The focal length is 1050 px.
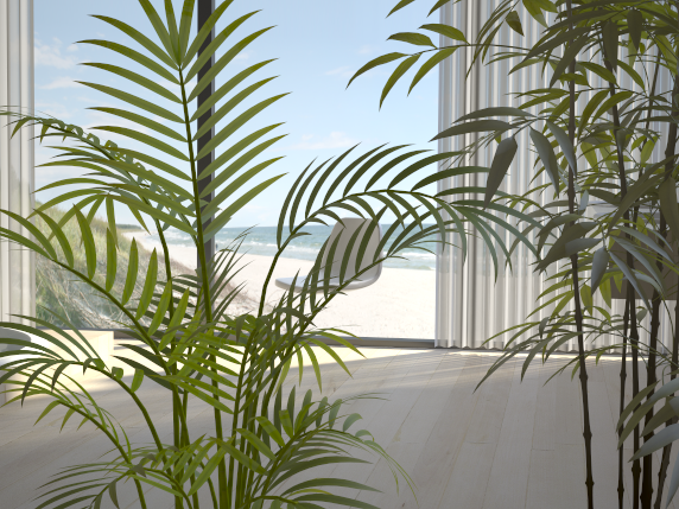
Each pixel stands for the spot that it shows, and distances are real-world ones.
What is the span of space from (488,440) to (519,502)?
0.66 meters

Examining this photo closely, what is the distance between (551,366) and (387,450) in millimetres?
1658

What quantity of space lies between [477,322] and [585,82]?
380 cm

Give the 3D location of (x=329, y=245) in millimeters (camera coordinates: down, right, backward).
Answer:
(-47, -46, -5137)

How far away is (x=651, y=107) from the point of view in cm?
143

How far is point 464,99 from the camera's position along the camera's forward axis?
5068 mm

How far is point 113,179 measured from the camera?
15.2 metres

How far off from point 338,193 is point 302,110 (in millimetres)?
1341

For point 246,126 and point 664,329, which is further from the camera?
point 246,126

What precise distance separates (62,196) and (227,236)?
13802 millimetres

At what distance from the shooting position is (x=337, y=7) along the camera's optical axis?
50.8 feet

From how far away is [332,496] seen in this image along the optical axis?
152 centimetres

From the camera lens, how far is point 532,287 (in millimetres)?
5125

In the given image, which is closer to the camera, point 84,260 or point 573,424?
point 573,424

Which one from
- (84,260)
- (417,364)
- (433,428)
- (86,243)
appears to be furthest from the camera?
(84,260)

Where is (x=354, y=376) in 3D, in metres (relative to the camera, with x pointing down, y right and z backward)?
(0.54, 0.07, -4.64)

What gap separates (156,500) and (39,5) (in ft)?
42.1

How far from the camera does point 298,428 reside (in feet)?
4.96

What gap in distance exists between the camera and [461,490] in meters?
3.00

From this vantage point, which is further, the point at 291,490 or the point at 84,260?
the point at 84,260

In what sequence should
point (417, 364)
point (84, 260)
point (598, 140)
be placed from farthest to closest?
1. point (84, 260)
2. point (417, 364)
3. point (598, 140)

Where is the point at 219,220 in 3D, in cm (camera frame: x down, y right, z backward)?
(-5, -17, -156)

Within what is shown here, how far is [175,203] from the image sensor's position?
154cm
